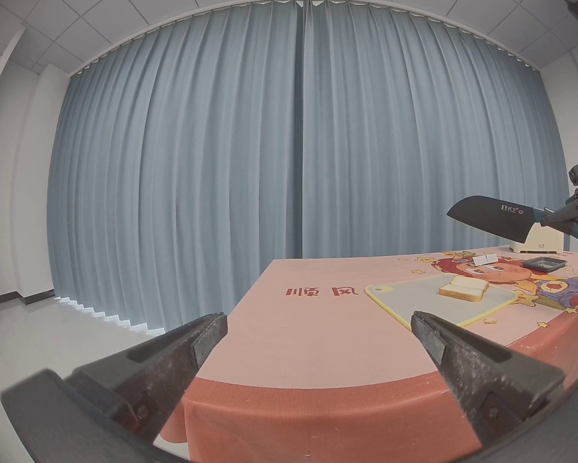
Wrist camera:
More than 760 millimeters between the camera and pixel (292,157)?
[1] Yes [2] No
1
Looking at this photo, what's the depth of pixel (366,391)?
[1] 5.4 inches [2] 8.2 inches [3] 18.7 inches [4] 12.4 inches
1
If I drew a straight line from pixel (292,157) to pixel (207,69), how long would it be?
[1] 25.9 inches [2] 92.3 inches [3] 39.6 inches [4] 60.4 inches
3
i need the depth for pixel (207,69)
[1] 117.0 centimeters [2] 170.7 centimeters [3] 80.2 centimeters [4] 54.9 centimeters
1
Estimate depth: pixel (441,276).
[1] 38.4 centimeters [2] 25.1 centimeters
1
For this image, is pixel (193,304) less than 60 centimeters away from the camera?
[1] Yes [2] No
2
